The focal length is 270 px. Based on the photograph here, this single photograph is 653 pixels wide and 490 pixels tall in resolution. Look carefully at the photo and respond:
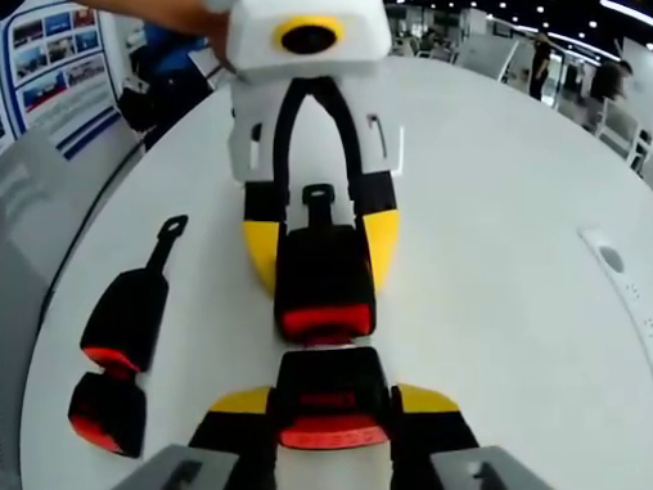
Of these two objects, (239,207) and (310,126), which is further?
(310,126)

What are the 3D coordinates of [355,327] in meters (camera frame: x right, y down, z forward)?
(0.014, 0.040, 0.127)

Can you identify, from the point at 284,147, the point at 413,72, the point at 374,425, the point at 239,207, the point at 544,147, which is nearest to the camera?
the point at 374,425

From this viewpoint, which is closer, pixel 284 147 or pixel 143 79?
pixel 284 147

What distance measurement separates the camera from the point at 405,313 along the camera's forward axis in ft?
0.503

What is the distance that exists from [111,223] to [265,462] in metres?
0.338

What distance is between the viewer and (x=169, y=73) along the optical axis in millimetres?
844

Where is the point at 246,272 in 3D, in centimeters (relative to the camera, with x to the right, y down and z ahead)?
(-5.7, 1.9, 18.6)

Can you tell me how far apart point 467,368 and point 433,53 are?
6.142 metres

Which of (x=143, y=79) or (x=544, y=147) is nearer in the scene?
(x=544, y=147)

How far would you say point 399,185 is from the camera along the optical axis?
25.0 cm

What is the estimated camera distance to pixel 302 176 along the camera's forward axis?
273 millimetres

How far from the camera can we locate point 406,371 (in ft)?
0.420

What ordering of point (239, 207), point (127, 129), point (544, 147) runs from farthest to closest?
point (127, 129) → point (544, 147) → point (239, 207)

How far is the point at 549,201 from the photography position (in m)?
0.231

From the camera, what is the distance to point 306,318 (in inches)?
4.88

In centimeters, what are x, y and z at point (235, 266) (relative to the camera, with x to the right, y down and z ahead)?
(-6.6, 1.5, 19.1)

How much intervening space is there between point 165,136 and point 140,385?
1.744 ft

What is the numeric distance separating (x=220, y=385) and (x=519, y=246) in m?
0.241

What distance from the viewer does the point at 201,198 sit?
0.265m

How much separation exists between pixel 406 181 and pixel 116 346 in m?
0.271

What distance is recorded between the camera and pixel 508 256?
178 millimetres

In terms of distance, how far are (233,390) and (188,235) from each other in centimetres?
14.9
